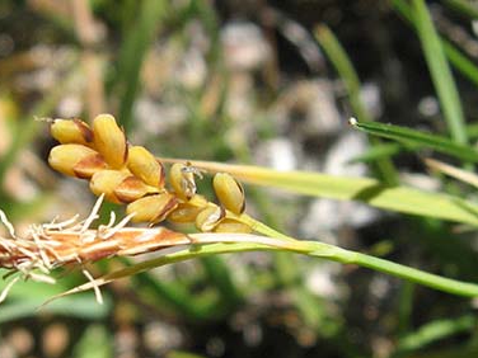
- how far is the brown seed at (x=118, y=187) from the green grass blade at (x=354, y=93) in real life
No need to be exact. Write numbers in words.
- three centimetres
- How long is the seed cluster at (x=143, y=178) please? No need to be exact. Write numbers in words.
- one centimetre
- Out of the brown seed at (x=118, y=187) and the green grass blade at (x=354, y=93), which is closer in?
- the brown seed
